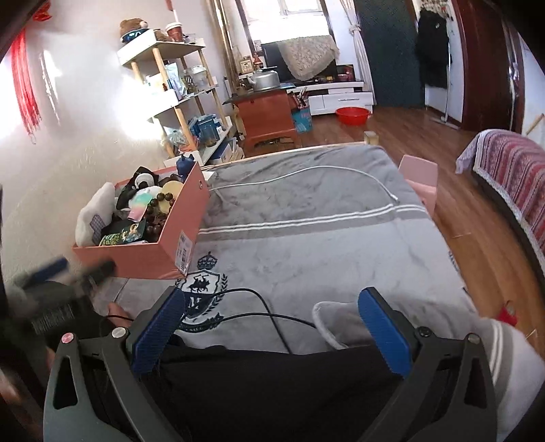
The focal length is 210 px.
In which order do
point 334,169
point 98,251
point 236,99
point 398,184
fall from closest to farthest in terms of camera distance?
point 98,251 → point 398,184 → point 334,169 → point 236,99

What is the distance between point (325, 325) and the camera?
0.28 metres

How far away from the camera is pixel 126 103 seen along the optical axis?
0.59 metres

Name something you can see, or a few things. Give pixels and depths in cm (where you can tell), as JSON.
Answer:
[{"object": "bed", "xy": [306, 238], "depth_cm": 41.8}, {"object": "white cable", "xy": [321, 166]}]

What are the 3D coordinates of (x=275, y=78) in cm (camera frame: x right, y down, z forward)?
(4.7, -111.7, 131.2)

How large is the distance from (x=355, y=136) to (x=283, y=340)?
172.2 centimetres

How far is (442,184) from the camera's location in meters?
0.92

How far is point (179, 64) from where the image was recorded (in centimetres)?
91.2

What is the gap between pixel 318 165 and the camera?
0.59 metres

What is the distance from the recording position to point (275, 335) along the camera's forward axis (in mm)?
289

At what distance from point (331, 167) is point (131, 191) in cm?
56.5

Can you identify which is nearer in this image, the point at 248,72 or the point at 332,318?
the point at 332,318

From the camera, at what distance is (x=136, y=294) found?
39.6cm

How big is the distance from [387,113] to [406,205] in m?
2.17

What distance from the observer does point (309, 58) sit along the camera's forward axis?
166.3 centimetres

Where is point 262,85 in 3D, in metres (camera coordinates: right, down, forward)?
(-0.053, -1.050, 1.319)

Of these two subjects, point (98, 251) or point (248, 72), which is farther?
point (248, 72)

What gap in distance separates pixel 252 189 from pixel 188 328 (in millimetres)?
397
